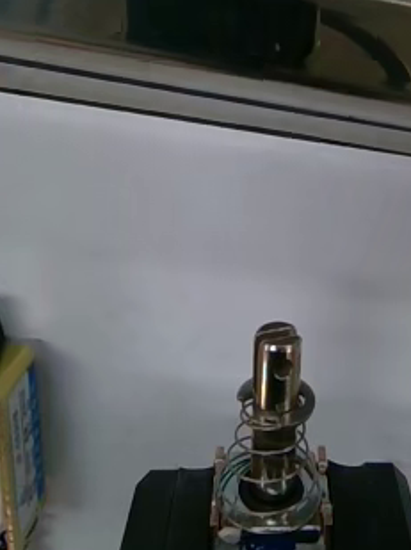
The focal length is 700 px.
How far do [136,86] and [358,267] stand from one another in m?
0.047

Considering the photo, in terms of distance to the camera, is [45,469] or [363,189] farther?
[45,469]

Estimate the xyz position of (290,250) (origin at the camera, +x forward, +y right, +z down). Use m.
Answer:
(0.114, 0.014, -0.004)

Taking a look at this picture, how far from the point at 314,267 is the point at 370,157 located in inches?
0.81

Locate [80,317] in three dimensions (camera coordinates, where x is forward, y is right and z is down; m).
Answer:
(0.119, -0.020, 0.007)

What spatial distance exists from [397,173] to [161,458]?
0.211 feet

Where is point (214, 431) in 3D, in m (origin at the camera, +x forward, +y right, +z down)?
(0.128, 0.002, 0.027)

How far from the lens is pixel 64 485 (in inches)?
5.19

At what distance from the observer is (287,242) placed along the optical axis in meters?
0.114

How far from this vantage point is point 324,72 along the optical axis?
0.075 metres

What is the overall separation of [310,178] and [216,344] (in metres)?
0.032

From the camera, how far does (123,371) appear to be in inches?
4.84

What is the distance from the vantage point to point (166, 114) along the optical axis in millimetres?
105

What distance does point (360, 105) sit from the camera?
79mm

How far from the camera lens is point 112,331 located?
12.0cm

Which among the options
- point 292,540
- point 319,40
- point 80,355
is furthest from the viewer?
point 80,355

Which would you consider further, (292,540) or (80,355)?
(80,355)

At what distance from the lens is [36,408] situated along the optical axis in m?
0.122

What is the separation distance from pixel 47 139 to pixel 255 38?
4.5 cm

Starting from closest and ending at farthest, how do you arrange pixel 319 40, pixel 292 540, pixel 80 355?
pixel 319 40
pixel 292 540
pixel 80 355

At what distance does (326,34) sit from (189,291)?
55mm

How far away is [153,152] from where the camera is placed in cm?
10.8

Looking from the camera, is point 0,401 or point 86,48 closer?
point 86,48
